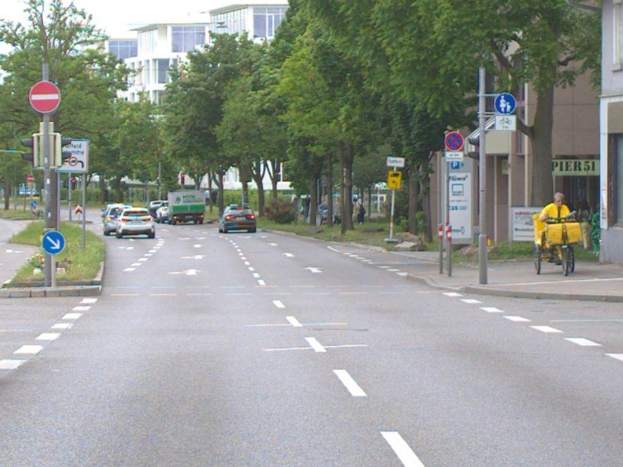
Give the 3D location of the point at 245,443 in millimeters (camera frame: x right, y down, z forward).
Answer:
(-421, 1343, 15239)

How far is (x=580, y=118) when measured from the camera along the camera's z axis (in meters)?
74.7

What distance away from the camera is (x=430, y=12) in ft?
199

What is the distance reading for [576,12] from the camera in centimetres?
6138

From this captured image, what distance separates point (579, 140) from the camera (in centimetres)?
7469

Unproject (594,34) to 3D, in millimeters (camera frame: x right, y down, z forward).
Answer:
(7344, -5144, 61891)

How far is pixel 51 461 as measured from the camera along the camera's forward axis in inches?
558

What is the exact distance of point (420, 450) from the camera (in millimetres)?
15033

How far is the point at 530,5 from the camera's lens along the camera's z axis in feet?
215

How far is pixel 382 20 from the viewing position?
204ft

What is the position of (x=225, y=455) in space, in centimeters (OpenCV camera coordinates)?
(-53, 135, 1456)

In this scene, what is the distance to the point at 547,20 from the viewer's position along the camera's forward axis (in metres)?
63.4
